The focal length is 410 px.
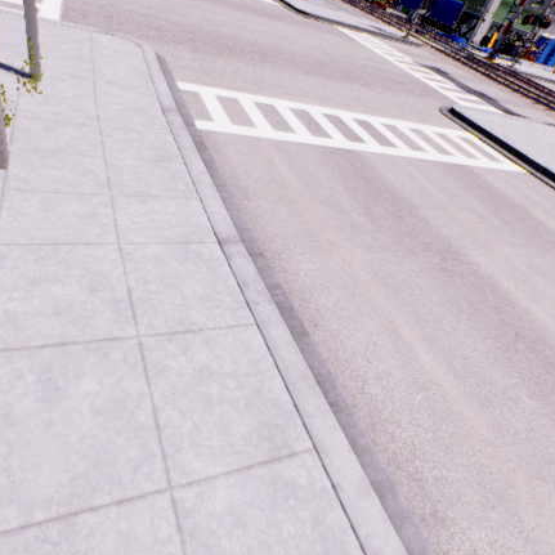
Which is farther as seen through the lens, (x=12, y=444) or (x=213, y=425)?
(x=213, y=425)

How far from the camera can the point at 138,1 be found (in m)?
16.8

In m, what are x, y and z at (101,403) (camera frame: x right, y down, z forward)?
(-1.44, 1.03, 3.27)

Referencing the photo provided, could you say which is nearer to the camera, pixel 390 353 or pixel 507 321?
pixel 390 353

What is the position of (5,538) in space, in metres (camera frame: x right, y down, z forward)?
(-1.68, 1.61, 2.44)

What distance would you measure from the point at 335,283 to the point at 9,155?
4.86 m

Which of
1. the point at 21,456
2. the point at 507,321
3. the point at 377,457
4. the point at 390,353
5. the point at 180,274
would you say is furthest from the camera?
the point at 507,321

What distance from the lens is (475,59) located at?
33489mm

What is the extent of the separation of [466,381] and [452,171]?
766cm

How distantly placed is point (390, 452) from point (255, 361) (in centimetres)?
158

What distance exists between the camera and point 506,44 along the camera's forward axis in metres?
47.0

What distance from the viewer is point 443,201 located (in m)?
9.43

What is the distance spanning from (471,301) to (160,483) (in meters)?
5.42

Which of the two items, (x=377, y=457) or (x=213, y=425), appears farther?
(x=377, y=457)

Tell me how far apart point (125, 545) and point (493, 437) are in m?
3.89

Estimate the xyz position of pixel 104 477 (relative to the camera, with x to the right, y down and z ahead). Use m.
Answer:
(-1.24, 1.43, 2.87)

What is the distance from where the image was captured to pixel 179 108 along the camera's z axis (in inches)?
356

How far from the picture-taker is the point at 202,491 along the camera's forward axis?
118 inches

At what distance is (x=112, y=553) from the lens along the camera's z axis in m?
2.56

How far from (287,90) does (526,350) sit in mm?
10150

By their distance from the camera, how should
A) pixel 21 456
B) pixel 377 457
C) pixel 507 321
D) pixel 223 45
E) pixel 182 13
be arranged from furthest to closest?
pixel 182 13
pixel 223 45
pixel 507 321
pixel 377 457
pixel 21 456

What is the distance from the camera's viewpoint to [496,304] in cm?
673

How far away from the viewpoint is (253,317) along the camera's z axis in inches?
178
